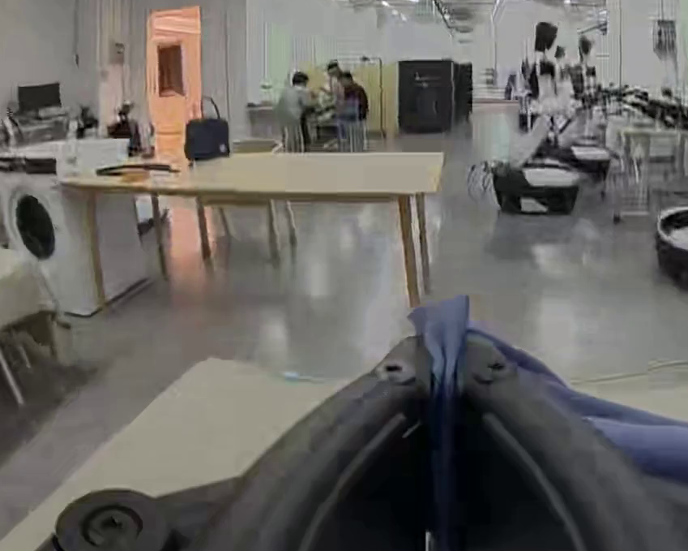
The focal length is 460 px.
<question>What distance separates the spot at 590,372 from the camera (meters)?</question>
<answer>1.657</answer>
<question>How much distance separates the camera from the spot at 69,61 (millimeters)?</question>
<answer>6219</answer>
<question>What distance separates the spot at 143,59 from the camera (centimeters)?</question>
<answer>678.0</answer>
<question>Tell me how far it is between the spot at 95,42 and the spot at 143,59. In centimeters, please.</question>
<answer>91.8</answer>
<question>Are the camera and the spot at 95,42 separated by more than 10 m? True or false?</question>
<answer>False.</answer>
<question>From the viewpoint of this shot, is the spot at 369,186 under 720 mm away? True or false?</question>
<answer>False.</answer>
